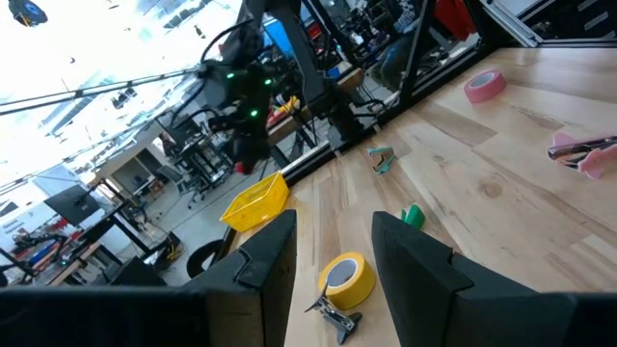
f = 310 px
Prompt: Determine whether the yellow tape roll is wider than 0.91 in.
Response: Yes.

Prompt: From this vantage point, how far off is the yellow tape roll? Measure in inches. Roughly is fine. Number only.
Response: 14

